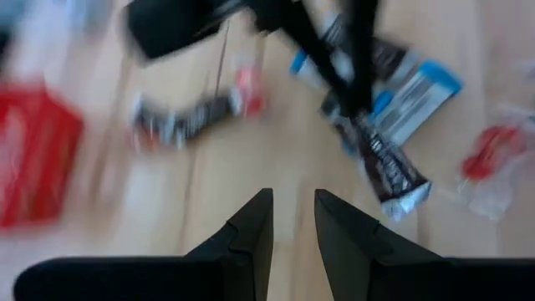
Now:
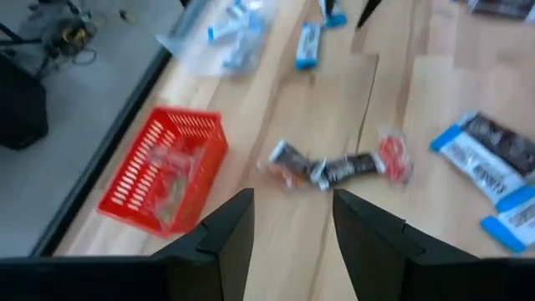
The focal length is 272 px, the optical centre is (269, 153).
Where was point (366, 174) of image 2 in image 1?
[225, 117]
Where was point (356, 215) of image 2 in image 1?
on the gripper
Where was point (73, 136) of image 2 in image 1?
hidden
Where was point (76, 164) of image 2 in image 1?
hidden
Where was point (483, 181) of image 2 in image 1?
hidden
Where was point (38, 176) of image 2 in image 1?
out of view
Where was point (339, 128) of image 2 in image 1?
[197, 70]
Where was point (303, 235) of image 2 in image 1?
[167, 201]
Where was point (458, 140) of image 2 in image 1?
hidden
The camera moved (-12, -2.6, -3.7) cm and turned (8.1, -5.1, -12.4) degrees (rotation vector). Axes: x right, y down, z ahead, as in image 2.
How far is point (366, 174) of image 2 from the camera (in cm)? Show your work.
Same point in image 1: (225, 117)
Lens distortion: small
Corrected for the turn = (225, 117) rotated by (-8.1, 5.1, 12.4) degrees = (254, 150)
Disparity in x = 254 − 366 = -112 px
Pixels from centre = 254 − 269 = -15 px
Depth = (focal length × move right − pixels from centre × move ahead) ÷ disparity = (272 × (-12) − (-15) × (-3.7)) ÷ (-112) = (-3264 − 55.5) ÷ (-112) = -3319.5 ÷ (-112) = 29.6 cm
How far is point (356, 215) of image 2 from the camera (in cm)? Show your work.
Same point in image 1: it moves with the camera, so can't triangulate
Estimated depth ≈ 8.2 cm
